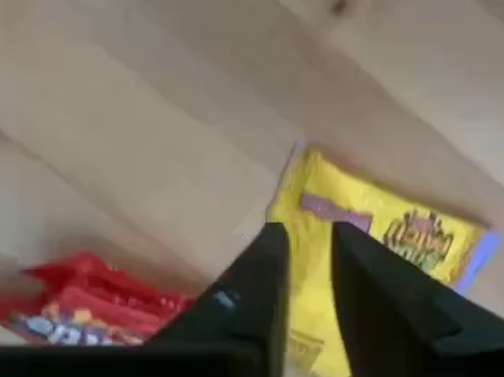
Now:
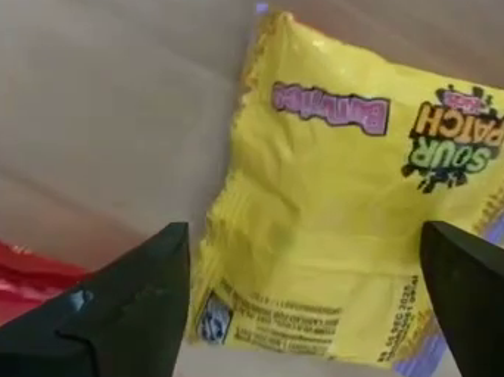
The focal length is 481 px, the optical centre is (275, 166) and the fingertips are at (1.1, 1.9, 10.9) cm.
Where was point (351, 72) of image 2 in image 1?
[352, 193]
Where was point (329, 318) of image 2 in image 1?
[315, 346]
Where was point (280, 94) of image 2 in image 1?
[305, 199]
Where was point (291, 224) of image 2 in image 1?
[300, 279]
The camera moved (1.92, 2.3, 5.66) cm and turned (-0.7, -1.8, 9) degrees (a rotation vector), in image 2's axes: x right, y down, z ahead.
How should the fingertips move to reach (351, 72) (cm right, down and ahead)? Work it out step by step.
In image 1: (352, 193)
Lens distortion: small
Corrected for the turn = (352, 193) rotated by (0.7, 1.8, -9) degrees = (370, 174)
Parallax in y = 174 - 72 = 102 px
Pixels from centre = 174 - 166 = 8 px
Depth = (focal length * move down - pixels from centre * move ahead) / parallax = (481 * 2.3 - 8 * 5.66) / 102 = (1106.3 - 45.28) / 102 = 1061.02 / 102 = 10.4 cm
Right of the camera = (x - centre x) * depth / focal length = (351 - 275) * 10.4 / 481 = 1.6 cm
Down from the camera = (y - centre y) * depth / focal length = (72 - 166) * 10.4 / 481 = -2.0 cm
From the fingertips = (right, down, depth) - fingertips = (1.6, -2.0, 10.4) - (1.1, 1.9, 10.9) = (0.5, -3.9, -0.5) cm
Between the fingers? no
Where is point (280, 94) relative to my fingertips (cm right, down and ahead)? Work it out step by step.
In image 1: (305, 199)
Lens distortion: small
Corrected for the turn = (305, 199) rotated by (0.7, 1.8, -9) degrees = (324, 187)
Parallax in y = 187 - 94 = 93 px
Pixels from centre = 187 - 166 = 21 px
Depth = (focal length * move down - pixels from centre * move ahead) / parallax = (481 * 2.3 - 21 * 5.66) / 93 = (1106.3 - 118.86) / 93 = 987.44 / 93 = 10.6 cm
Right of the camera = (x - centre x) * depth / focal length = (280 - 275) * 10.6 / 481 = 0.1 cm
Down from the camera = (y - centre y) * depth / focal length = (94 - 166) * 10.6 / 481 = -1.6 cm
From the fingertips = (right, down, depth) - fingertips = (0.1, -1.6, 10.6) - (1.1, 1.9, 10.9) = (-1.0, -3.5, -0.3) cm
Between the fingers? no
